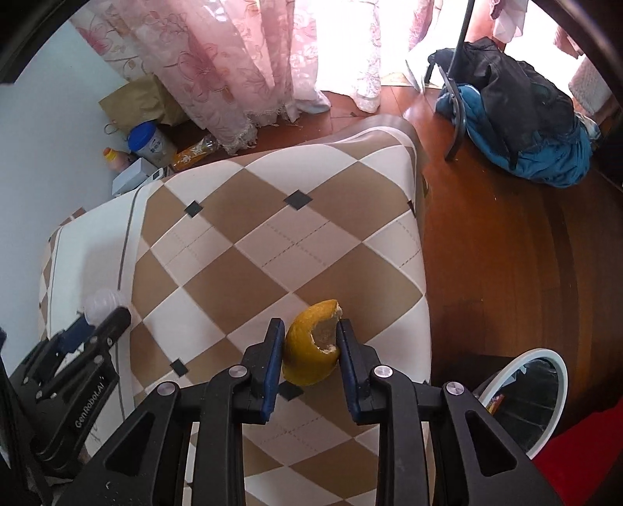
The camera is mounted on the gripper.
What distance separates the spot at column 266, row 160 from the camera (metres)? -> The z-distance from the camera to the spot at column 266, row 160 is 0.161 m.
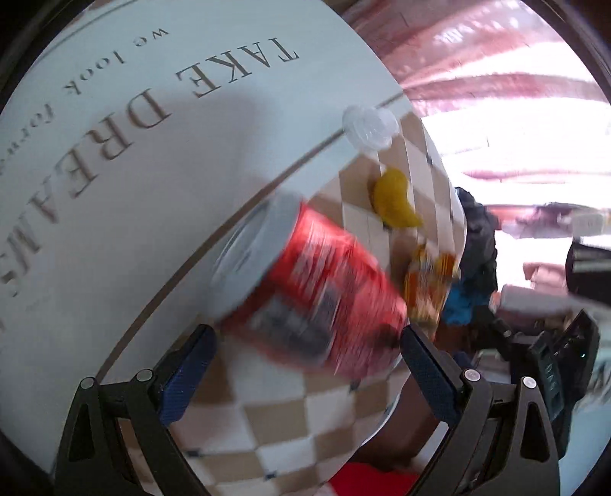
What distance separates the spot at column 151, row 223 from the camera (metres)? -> The z-distance from the camera to the spot at column 151, row 223 is 0.104 m.
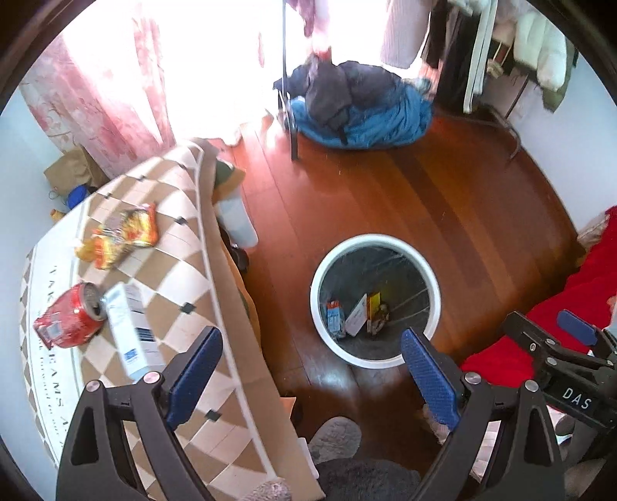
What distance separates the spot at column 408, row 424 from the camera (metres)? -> The z-distance from the camera to the spot at column 408, row 424 is 0.546 m.
